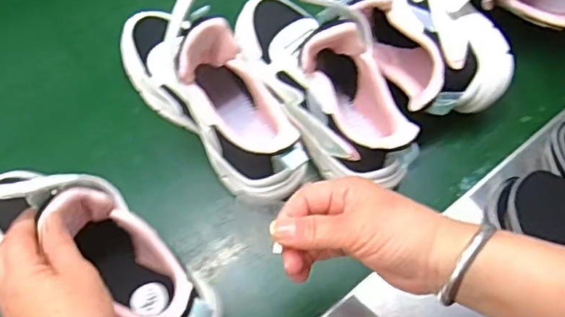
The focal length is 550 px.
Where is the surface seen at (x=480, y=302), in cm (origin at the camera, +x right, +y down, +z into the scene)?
(11.2, 8.2, 32.2)

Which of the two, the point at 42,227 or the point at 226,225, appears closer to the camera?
the point at 42,227

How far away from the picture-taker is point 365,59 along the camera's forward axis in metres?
0.477

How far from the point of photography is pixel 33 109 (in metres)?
0.558

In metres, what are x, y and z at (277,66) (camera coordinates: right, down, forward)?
(-0.005, -0.087, 0.521)

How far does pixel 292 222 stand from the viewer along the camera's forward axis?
13.57 inches

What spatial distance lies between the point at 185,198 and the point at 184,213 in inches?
0.58

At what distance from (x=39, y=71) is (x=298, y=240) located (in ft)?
1.254

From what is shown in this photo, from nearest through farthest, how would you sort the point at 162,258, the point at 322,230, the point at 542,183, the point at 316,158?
the point at 322,230
the point at 162,258
the point at 542,183
the point at 316,158

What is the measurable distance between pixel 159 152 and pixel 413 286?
0.303 metres

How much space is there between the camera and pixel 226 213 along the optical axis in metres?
0.531

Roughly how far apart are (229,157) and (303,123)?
7.6cm

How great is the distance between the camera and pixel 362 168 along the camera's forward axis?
498 millimetres

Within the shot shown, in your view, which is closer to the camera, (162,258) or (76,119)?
(162,258)

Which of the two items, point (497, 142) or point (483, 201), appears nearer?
point (483, 201)

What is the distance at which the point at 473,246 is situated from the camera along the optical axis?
12.57 inches

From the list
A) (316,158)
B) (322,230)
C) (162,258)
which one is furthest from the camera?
(316,158)

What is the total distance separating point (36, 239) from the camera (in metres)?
0.359

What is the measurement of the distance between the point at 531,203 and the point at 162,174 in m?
0.332

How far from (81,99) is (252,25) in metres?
0.194

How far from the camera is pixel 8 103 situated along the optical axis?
55.8cm

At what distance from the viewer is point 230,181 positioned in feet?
1.676

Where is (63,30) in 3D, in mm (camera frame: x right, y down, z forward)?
(-239, -141, 589)
